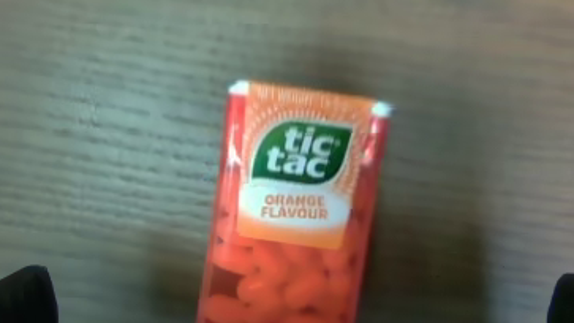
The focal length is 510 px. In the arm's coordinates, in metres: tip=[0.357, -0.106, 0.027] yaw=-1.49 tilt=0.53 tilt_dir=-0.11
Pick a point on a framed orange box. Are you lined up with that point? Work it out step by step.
Framed orange box: pixel (294, 224)
Going straight down, the gripper lands at: (288, 279)
Error right in the picture ~ 0.002 m
Error up in the picture ~ 0.013 m
Picture right, in the arm's axes = (cos(yaw), sin(yaw)) = (cos(-1.49), sin(-1.49)) = (0.081, -0.997)
Picture up, in the arm's axes = (-sin(yaw), cos(yaw)) = (0.997, 0.081)
Move = error right * picture right + error up * picture up = 0.002 * (0.081, -0.997) + 0.013 * (0.997, 0.081) = (0.013, -0.001) m
New position = tip + move = (0.357, -0.106) + (0.013, -0.001) = (0.370, -0.107) m
Distance to move = sqrt(0.013**2 + (-0.001)**2) = 0.013 m
Lined up (within 0.02 m)? 0.013 < 0.02, so yes
